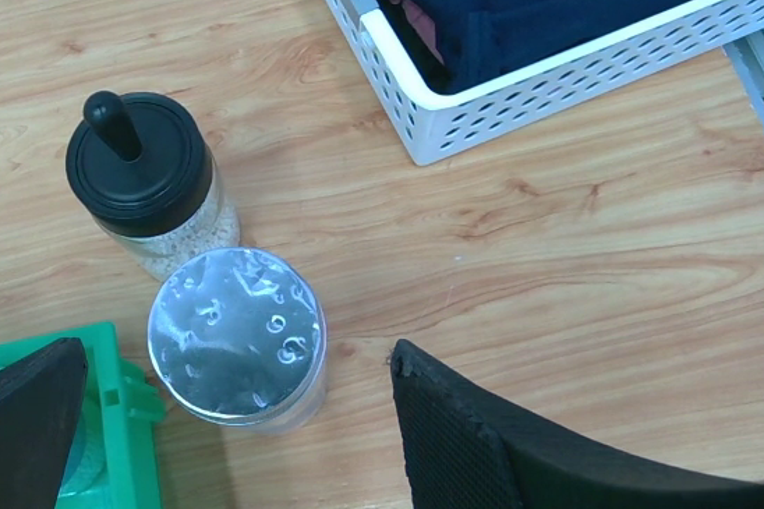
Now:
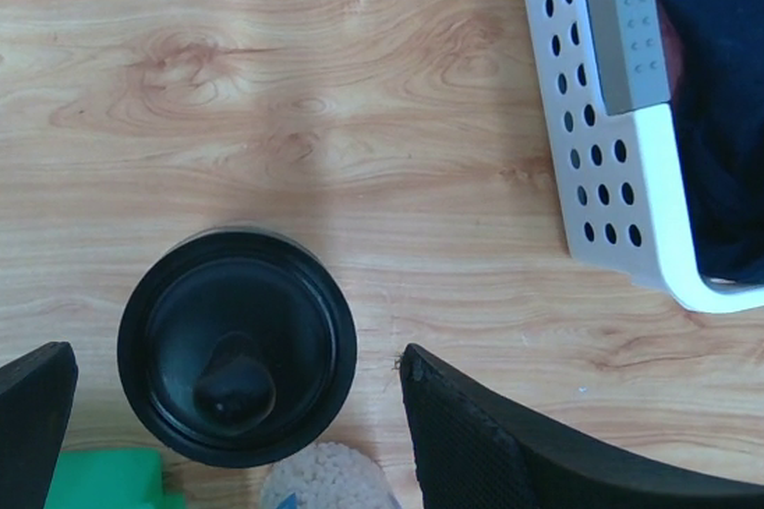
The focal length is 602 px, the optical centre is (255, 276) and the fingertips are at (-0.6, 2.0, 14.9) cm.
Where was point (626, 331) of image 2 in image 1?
[478, 209]
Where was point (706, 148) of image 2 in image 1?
[448, 50]
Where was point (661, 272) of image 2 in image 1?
[408, 94]
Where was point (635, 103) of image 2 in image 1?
[360, 14]
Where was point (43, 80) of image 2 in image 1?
[52, 133]
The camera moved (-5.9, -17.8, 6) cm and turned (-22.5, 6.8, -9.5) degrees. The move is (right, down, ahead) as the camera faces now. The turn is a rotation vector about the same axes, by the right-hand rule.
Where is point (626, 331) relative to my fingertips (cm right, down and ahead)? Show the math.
Same point in image 1: (478, 209)
Lens distortion: small
Corrected for the turn = (478, 209) rotated by (22.5, -6.8, 9.5) degrees = (449, -9)
Disparity in y = -9 - 331 = -340 px
Pixels from centre = -9 - 276 = -285 px
Depth = (focal length × move down - pixels from centre × move ahead) / disparity = (602 × (-17.8) - (-285) × 6) / (-340) = (-10715.6 - (-1710)) / (-340) = -9005.6 / (-340) = 26.5 cm
Right of the camera = (x - centre x) × depth / focal length = (626 - 255) × 26.5 / 602 = 16.3 cm
Down from the camera = (y - centre y) × depth / focal length = (331 - 276) × 26.5 / 602 = 2.4 cm
Offset = (right, down, depth) - fingertips = (16.3, 2.4, 26.5) - (-0.6, 2.0, 14.9) = (16.9, 0.4, 11.6) cm
Between the fingers? no
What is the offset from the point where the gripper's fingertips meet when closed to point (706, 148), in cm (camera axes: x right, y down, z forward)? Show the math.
Same point in image 1: (448, 50)
Lens distortion: small
Corrected for the turn = (448, 50) rotated by (22.5, -6.8, 9.5) degrees = (474, -225)
Disparity in y = -225 - 148 = -373 px
Pixels from centre = -225 - 276 = -501 px
Depth = (focal length × move down - pixels from centre × move ahead) / disparity = (602 × (-17.8) - (-501) × 6) / (-373) = (-10715.6 - (-3006)) / (-373) = -7709.6 / (-373) = 20.7 cm
Right of the camera ≈ 15.7 cm
Down from the camera ≈ -4.4 cm
Offset = (right, down, depth) - fingertips = (15.7, -4.4, 20.7) - (-0.6, 2.0, 14.9) = (16.3, -6.4, 5.8) cm
Between the fingers? no
